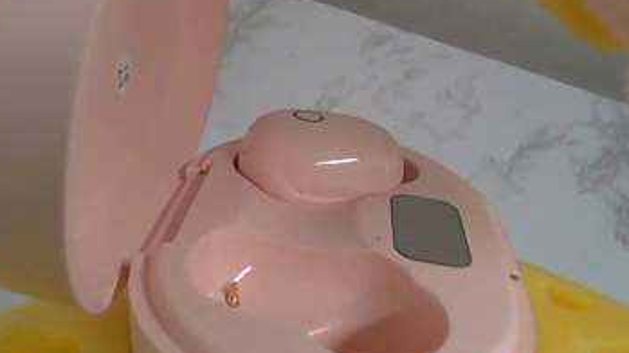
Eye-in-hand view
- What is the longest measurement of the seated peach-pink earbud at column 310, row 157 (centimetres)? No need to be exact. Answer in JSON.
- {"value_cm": 2}
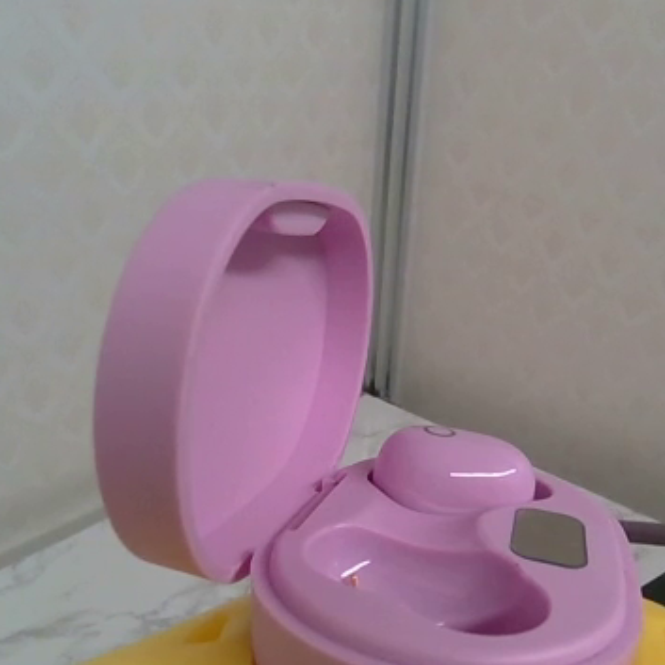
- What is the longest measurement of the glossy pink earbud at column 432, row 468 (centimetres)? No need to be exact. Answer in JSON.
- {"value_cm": 2}
